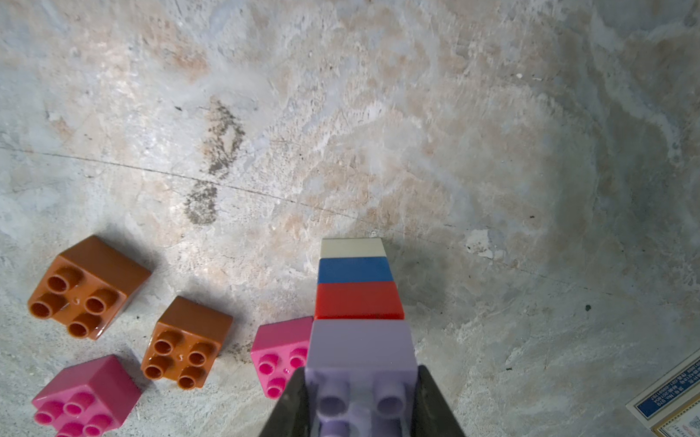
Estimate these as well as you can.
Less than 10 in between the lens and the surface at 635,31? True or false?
True

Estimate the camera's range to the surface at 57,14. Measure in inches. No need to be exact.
4 in

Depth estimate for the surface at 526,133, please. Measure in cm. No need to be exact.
14 cm

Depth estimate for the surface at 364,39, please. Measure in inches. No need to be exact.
5 in

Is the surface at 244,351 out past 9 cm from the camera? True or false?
True

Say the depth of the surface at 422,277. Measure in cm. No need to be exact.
16 cm

